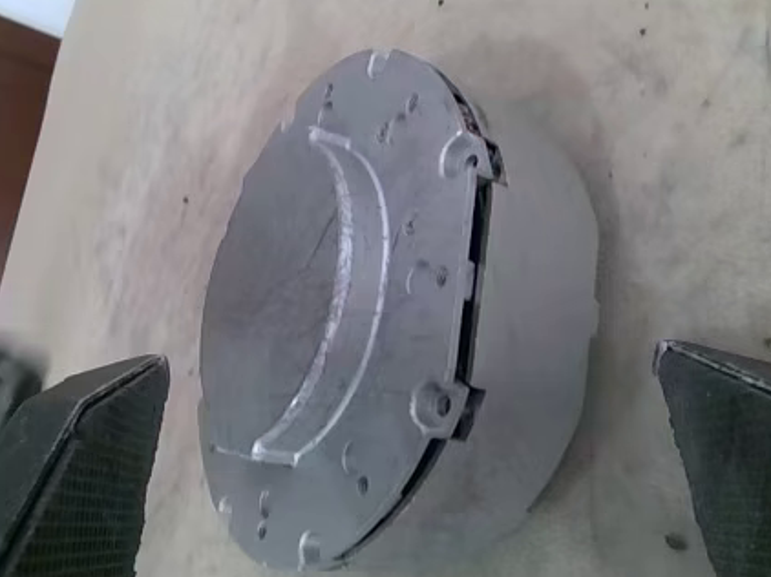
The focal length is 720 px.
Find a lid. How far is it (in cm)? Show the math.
Position in the image: (322, 298)
Edges: (314, 567), (364, 52)
Size in pixels = √((364 − 314)² + (567 − 52)²) = 517 px
Actual size ≈ 8.2 cm
Depth = focal length × actual size ÷ size in pixels = 720 × 8.2 ÷ 517 = 11.4 cm
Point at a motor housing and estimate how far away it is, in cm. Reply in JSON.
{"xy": [539, 344], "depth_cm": 9.7}
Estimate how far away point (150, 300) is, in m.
0.28
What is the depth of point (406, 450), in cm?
9.2
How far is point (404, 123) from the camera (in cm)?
10.6
